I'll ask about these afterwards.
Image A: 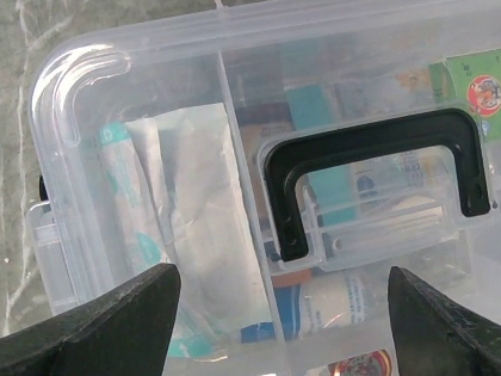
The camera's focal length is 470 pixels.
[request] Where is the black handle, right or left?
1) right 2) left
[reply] 1
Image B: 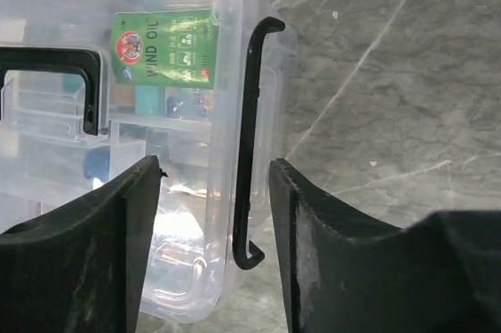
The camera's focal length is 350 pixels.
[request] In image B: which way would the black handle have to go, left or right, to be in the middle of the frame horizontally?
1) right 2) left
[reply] 1
